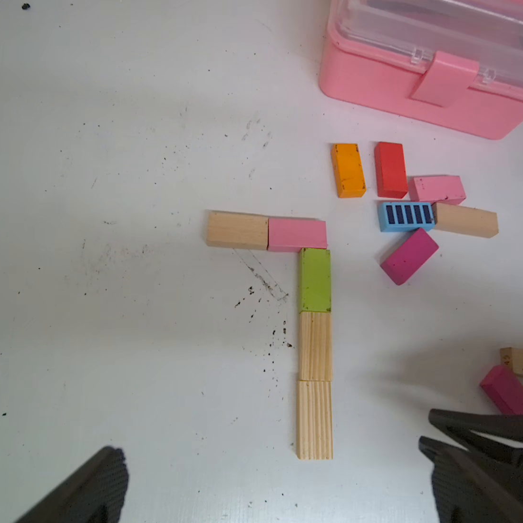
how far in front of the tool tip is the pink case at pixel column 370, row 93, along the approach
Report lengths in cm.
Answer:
36.2
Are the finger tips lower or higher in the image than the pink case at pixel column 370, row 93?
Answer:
lower
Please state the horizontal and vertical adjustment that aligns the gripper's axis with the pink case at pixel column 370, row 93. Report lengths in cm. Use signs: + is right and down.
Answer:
[+10.3, -10.6]
